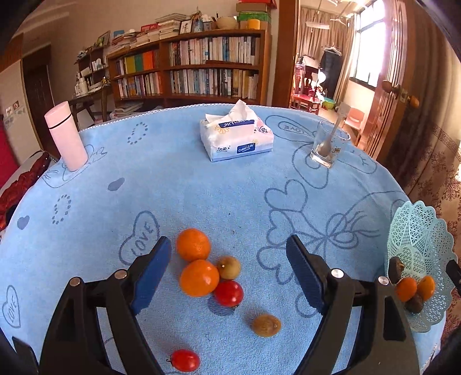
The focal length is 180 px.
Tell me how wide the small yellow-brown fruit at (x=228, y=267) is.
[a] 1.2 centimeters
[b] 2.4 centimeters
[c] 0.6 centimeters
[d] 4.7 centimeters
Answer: b
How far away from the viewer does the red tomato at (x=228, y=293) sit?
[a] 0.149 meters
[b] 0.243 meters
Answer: a
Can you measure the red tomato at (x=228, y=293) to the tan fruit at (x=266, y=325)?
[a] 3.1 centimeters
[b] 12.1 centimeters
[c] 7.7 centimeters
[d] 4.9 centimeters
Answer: d
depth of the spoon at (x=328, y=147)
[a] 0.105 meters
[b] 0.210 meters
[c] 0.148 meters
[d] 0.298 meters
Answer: d
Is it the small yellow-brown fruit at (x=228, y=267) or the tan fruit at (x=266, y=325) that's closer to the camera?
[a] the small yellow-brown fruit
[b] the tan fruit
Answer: b
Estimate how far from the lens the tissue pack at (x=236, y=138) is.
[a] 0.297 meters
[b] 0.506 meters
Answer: a
